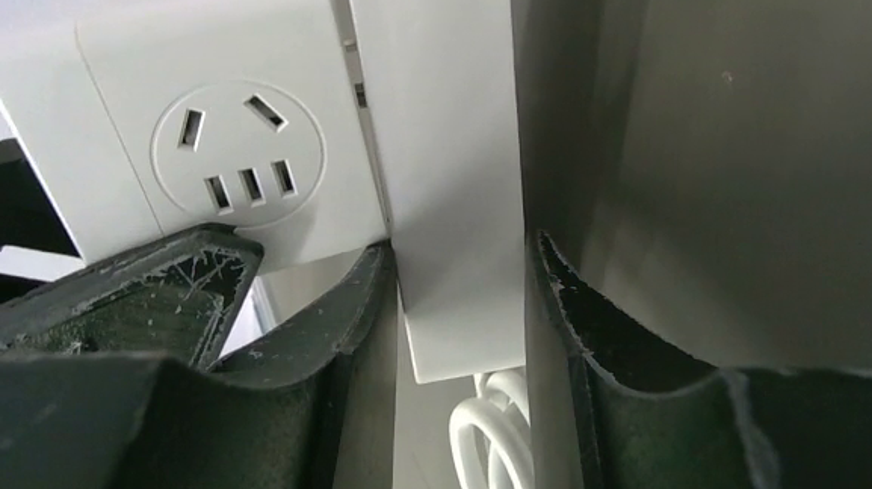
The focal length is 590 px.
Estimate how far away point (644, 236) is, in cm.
13.5
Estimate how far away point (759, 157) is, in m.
0.107
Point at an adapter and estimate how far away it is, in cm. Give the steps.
Pixel: (176, 103)
Edge pixels: (33, 167), (360, 91)
Size in pixels = sqrt((360 - 33)^2 + (167 - 91)^2) = 336 px
True size: about 6.0 cm
Depth = focal length * true size / size in pixels = 590 * 6.0 / 336 = 10.5 cm
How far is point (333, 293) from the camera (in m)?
0.100
